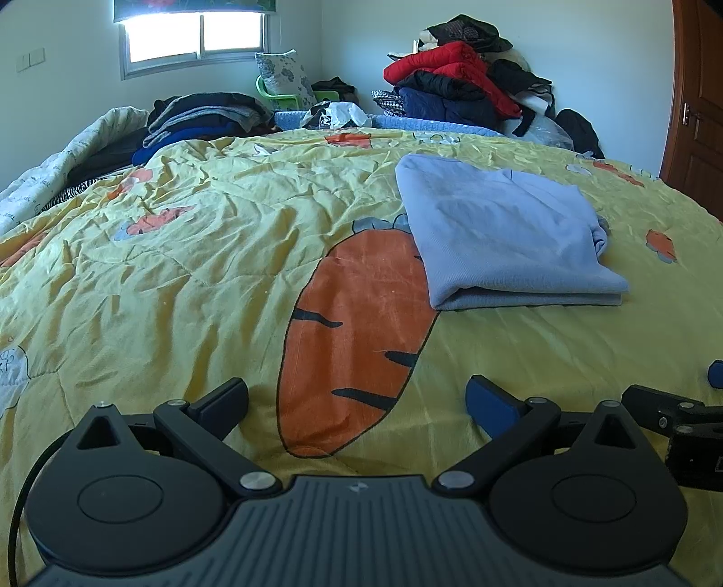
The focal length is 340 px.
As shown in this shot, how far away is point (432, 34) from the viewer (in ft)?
4.63

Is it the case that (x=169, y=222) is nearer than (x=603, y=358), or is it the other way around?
(x=603, y=358)

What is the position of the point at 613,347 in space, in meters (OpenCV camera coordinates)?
(0.157, 0.030, 0.162)

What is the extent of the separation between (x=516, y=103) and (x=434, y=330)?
1798 mm

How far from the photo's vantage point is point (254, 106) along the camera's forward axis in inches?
26.61

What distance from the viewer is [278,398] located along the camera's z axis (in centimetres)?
14.8

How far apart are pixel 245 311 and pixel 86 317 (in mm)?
130

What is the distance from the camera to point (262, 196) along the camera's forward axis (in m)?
0.34

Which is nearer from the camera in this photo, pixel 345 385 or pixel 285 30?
pixel 345 385

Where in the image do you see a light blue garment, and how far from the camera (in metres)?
[502, 235], 0.240 metres

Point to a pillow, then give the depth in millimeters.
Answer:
[284,76], 1801 millimeters

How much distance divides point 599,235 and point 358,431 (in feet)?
0.78

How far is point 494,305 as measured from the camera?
7.69 inches

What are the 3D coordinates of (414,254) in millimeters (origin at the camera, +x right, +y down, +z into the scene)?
(42, -33, 247)

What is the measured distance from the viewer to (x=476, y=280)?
0.19 meters

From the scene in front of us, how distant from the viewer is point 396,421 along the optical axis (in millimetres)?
139

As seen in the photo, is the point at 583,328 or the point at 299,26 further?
the point at 299,26

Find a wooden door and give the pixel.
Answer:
[696, 104]

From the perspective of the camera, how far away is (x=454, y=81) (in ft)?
4.16

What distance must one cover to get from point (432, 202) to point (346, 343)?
0.477 ft

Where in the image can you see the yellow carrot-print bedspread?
(180, 280)
